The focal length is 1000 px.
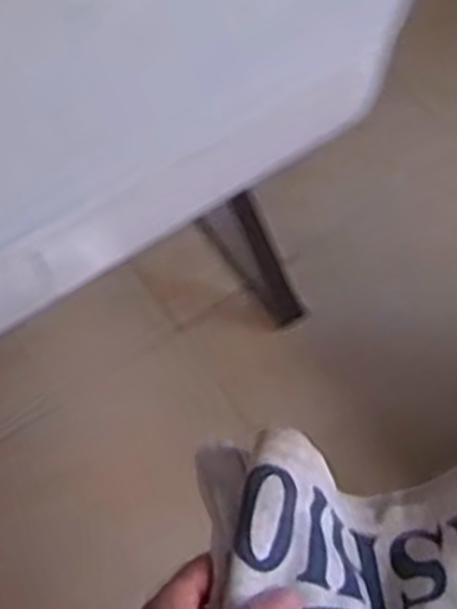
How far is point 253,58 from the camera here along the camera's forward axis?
99.5 cm

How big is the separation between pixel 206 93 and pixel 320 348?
0.635 meters

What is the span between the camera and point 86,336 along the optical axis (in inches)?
60.78

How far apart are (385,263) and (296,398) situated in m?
0.262

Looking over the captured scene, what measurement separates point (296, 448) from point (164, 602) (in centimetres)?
12.5

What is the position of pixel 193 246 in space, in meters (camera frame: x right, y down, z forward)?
(-0.057, -0.096, 1.597)

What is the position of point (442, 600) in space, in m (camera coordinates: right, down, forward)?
(0.127, 0.173, 0.623)

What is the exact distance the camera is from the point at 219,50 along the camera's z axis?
0.991 m

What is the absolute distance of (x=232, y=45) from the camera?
0.988 meters

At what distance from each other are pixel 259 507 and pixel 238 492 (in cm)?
2.7

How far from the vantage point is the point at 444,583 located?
63.0 cm

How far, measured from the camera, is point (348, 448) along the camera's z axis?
148.4cm

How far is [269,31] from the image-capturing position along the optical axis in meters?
0.985

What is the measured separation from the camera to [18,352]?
1.511m

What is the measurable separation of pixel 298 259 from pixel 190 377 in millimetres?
247

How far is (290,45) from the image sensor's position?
990 mm

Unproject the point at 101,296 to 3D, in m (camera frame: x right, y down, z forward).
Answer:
(-0.197, -0.015, 1.548)

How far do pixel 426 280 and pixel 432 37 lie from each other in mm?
412
